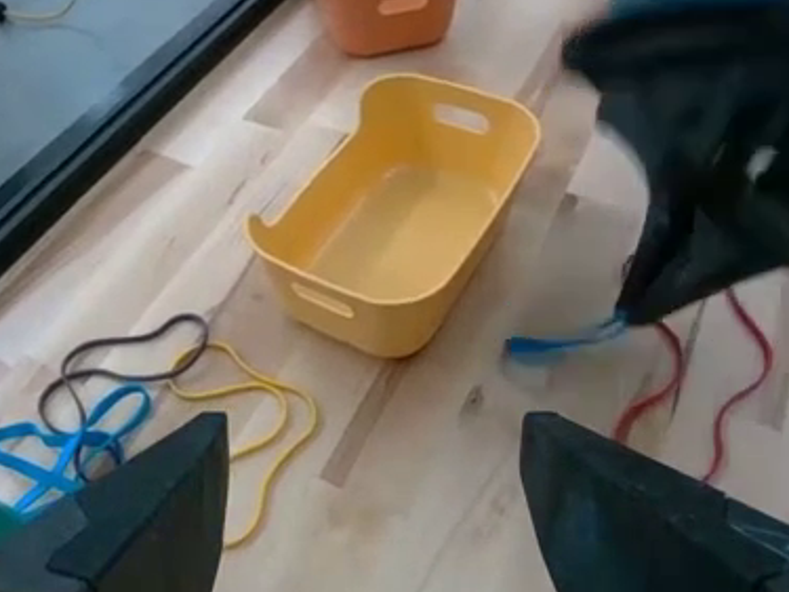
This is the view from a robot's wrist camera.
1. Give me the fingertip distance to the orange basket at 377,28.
About 16.9 in from the orange basket at 377,28.
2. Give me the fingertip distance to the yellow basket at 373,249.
I'd put it at 11.0 in.
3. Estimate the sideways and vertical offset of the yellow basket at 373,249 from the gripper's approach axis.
Move 0.8 in right and 1.5 in down.
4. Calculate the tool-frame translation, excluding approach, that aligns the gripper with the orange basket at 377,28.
Move the gripper 1.3 in right and 3.3 in up.
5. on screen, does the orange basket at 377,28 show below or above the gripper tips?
The orange basket at 377,28 appears above the gripper tips in the image.
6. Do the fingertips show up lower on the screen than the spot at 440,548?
No.
